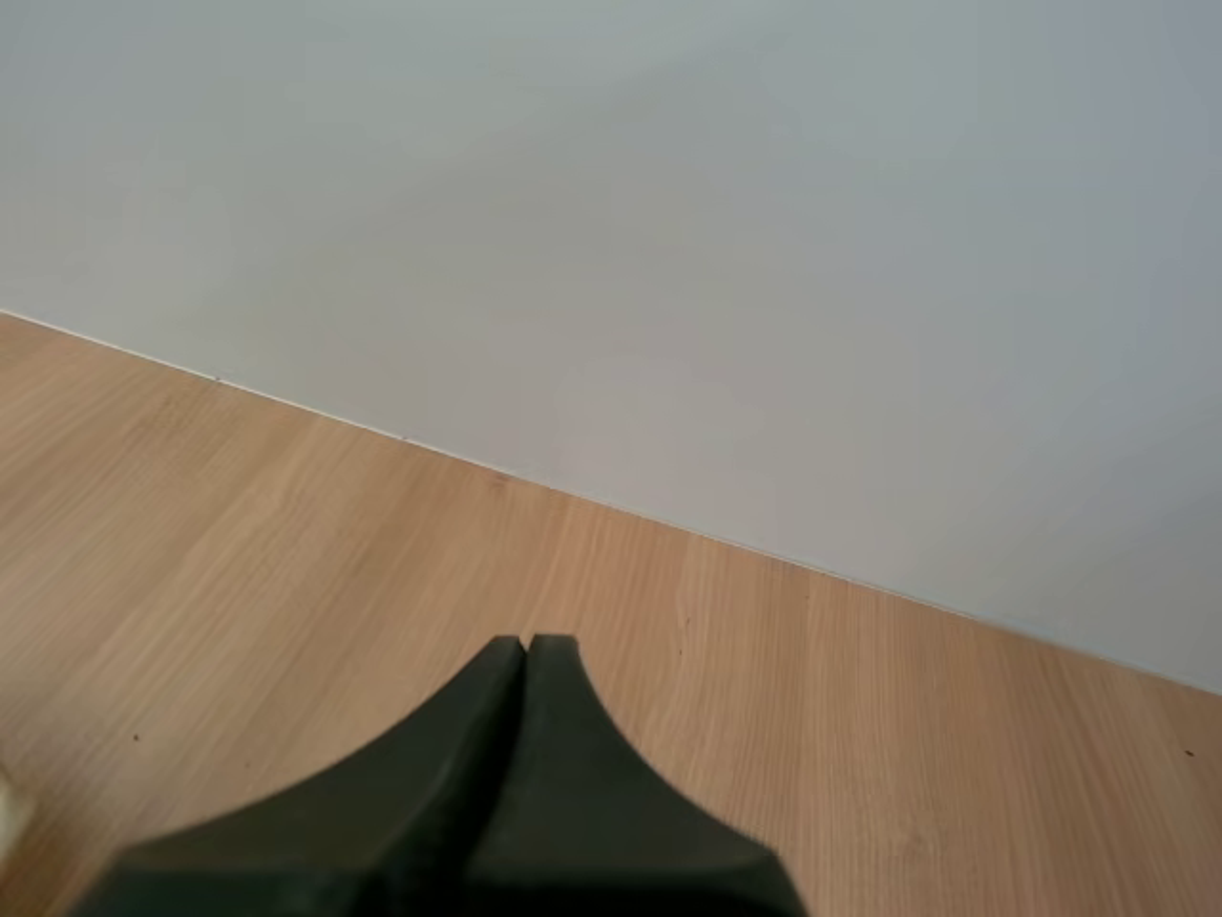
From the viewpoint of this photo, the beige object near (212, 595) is 0.387 metres away.
